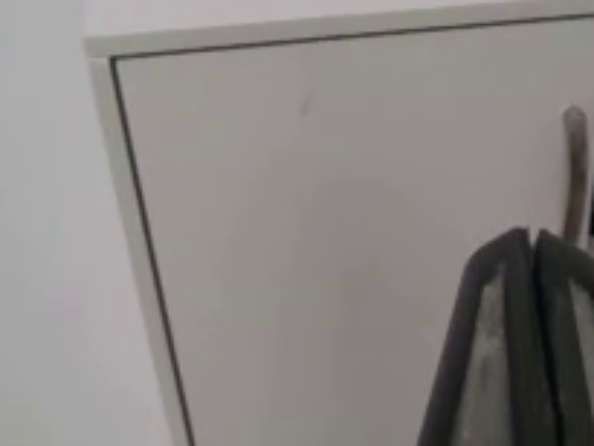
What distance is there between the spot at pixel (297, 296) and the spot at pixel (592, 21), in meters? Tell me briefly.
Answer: ~0.183 metres
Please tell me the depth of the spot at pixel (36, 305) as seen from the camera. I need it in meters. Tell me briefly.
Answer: The camera is 0.737 metres from the spot at pixel (36, 305).
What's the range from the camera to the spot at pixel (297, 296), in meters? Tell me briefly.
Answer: 0.455 metres or so.
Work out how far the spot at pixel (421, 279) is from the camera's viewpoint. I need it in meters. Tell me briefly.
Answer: Depth: 0.464 metres.
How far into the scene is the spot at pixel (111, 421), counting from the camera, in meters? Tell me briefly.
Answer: It's 0.802 metres away.
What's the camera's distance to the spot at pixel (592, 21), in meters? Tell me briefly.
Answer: Roughly 0.408 metres.
